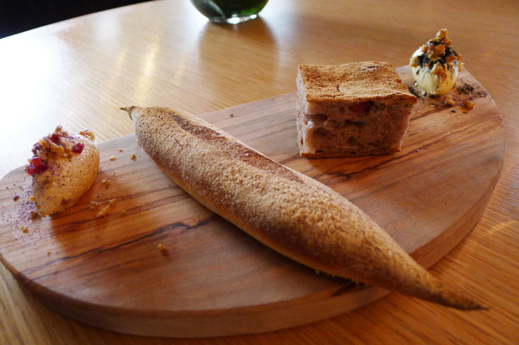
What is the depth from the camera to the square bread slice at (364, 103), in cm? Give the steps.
Edge pixels: (296, 102), (417, 102)
Physical span across the view ~ 6.6 cm
Span in pixels = 417 - 296 = 121 px
Focal length ~ 470 px
Depth = focal length * physical span / span in pixels = 470 * 6.6 / 121 = 25.6 cm
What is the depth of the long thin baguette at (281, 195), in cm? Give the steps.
Edge pixels: (128, 115), (483, 306)
Physical span across the view ~ 17.3 cm
Span in pixels = sqrt((483 - 128)**2 + (306 - 115)**2) = 403 px
Depth = focal length * physical span / span in pixels = 470 * 17.3 / 403 = 20.2 cm
